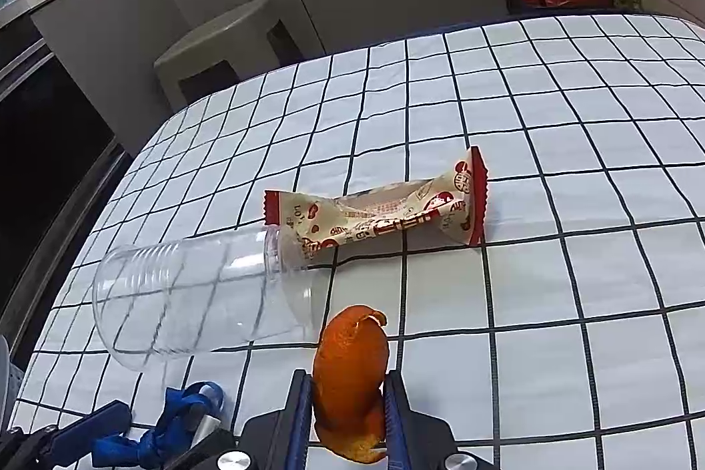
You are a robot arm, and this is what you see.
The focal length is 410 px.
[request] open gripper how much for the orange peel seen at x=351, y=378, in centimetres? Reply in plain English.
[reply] 2.1 cm wide.
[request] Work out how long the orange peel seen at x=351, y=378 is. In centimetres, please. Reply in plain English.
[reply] Around 4.7 cm, longest side.
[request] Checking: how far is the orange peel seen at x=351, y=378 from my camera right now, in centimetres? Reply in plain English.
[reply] Around 11.3 cm.
